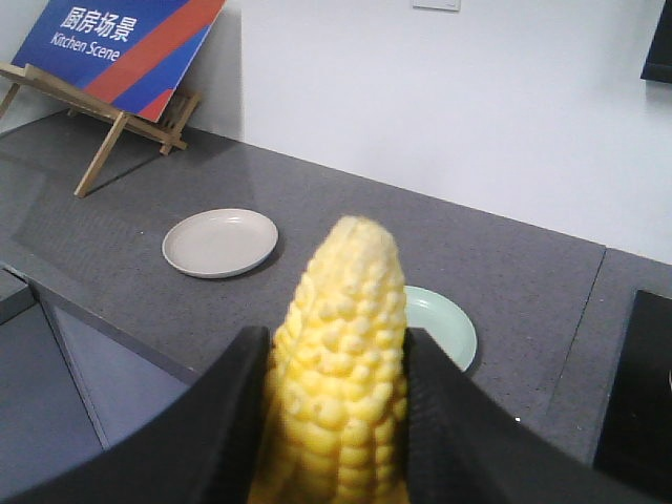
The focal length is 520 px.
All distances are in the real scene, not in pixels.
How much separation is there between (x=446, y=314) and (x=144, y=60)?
826 mm

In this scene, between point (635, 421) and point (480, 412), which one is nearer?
point (480, 412)

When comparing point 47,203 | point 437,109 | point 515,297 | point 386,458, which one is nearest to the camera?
point 386,458

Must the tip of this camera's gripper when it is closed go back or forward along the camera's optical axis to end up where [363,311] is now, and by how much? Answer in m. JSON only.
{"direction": "back", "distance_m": 0.022}

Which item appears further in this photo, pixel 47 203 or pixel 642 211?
pixel 47 203

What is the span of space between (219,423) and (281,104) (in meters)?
1.173

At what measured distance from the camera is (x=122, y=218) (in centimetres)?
103.2

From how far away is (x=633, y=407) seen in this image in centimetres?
64.1

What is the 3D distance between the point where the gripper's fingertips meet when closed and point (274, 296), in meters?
0.724

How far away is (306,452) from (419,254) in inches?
33.79

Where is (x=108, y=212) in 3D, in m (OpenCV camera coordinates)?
(-0.461, -0.053, 1.054)

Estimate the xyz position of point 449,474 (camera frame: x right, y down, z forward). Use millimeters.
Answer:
(14, 29, 65)

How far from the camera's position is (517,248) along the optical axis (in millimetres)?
925

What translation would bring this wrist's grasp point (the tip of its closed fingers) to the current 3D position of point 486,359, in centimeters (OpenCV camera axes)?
(20.4, 13.5, 59.2)

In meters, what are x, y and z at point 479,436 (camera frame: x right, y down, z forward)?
(0.020, 0.028, 0.074)

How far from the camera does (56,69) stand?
120.1 centimetres

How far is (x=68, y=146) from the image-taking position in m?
1.306

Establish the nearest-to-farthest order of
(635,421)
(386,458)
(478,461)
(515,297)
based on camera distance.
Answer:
(478,461)
(386,458)
(635,421)
(515,297)

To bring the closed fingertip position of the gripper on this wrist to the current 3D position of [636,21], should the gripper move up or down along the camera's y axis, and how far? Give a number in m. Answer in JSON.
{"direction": "up", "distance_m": 0.340}

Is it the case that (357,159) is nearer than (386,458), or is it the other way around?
(386,458)

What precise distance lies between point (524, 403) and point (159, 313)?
54.1cm

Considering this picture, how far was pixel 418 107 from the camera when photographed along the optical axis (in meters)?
1.007

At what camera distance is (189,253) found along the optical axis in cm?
92.6

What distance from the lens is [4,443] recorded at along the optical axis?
3.180 ft

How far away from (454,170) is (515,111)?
6.66 inches

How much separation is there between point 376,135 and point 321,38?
22.4 cm

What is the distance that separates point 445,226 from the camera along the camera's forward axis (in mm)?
988
